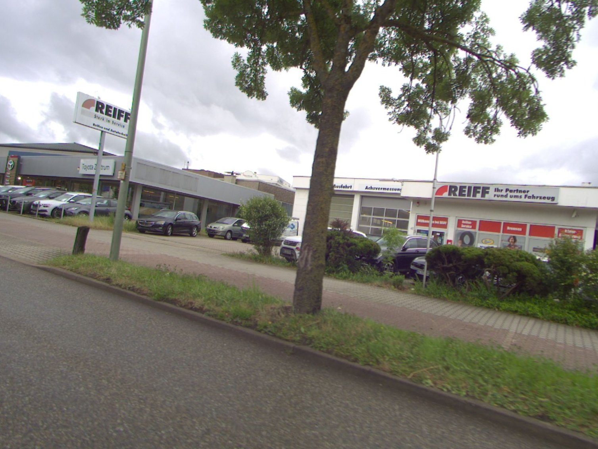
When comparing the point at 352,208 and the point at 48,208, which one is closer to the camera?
the point at 48,208

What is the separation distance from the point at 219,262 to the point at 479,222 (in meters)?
14.7

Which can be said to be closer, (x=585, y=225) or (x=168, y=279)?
(x=168, y=279)

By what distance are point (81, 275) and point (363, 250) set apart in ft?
25.9

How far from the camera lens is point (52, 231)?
53.2 feet

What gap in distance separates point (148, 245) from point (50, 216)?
11795mm

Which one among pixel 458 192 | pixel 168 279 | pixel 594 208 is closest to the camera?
pixel 168 279

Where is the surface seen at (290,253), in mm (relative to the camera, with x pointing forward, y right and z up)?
(14788, -306, -1048)

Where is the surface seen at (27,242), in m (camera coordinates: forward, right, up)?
(11.75, -7.83, -0.50)

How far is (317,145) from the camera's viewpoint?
222 inches

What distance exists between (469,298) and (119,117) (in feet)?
63.7

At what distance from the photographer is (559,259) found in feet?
30.7

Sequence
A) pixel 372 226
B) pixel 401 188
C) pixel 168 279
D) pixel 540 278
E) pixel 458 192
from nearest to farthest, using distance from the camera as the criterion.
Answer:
pixel 168 279 < pixel 540 278 < pixel 458 192 < pixel 401 188 < pixel 372 226

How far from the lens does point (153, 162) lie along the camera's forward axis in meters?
27.0

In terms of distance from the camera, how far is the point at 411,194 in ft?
72.5

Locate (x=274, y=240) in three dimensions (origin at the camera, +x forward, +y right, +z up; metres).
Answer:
(14.39, -0.87, -0.59)

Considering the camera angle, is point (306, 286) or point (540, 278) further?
point (540, 278)

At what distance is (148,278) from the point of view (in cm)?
729

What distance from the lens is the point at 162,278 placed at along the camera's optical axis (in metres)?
7.44

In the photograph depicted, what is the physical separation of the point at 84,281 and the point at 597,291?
433 inches

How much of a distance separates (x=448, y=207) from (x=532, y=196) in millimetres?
4404

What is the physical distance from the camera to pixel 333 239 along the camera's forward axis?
42.5ft

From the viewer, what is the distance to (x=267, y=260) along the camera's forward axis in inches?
554
